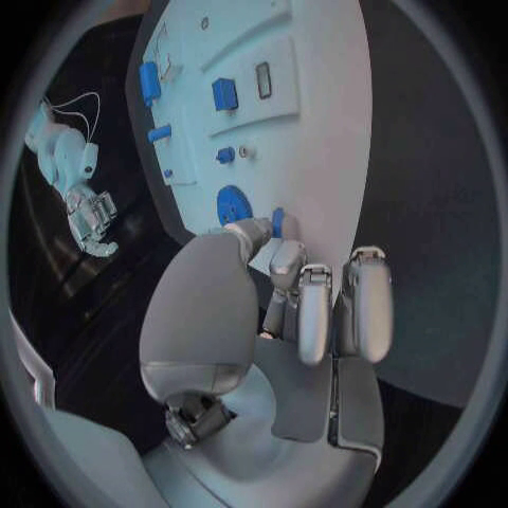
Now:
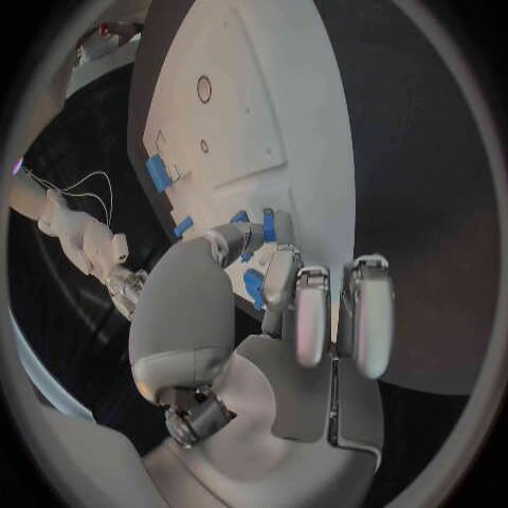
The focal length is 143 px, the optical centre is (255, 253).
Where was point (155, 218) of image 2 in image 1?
[137, 159]
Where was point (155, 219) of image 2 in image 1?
[137, 161]
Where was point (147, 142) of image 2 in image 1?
[146, 56]
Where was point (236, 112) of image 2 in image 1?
out of view
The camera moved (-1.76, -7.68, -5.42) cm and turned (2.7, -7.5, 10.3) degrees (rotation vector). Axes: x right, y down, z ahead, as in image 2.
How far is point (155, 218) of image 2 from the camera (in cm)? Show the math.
In image 1: (137, 159)
Lens distortion: too large to triangulate
Depth ~ 57.0 cm
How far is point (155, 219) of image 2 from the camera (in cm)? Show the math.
In image 1: (137, 161)
Lens distortion: too large to triangulate
Depth ~ 57.1 cm
